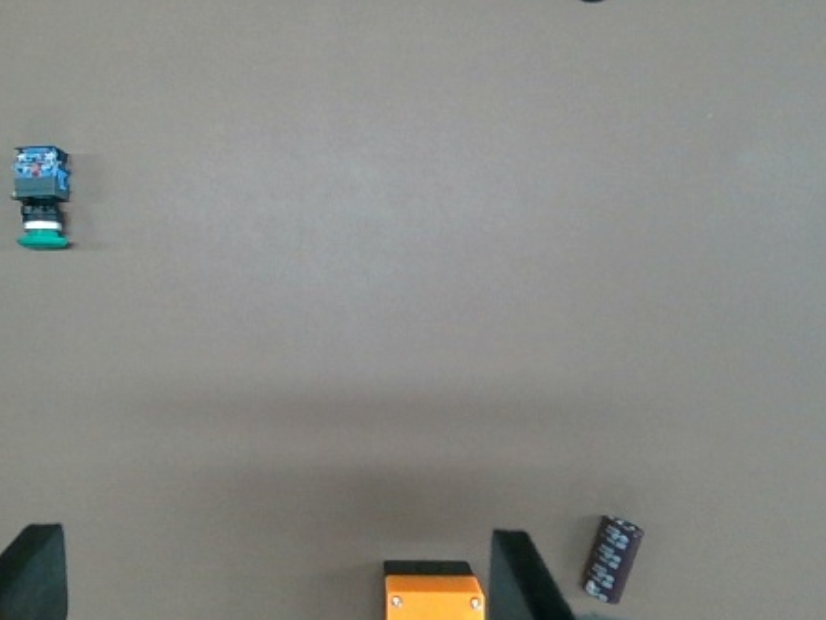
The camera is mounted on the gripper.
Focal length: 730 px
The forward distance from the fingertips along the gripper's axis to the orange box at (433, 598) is 36.0 cm.
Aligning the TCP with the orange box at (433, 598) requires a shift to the right.
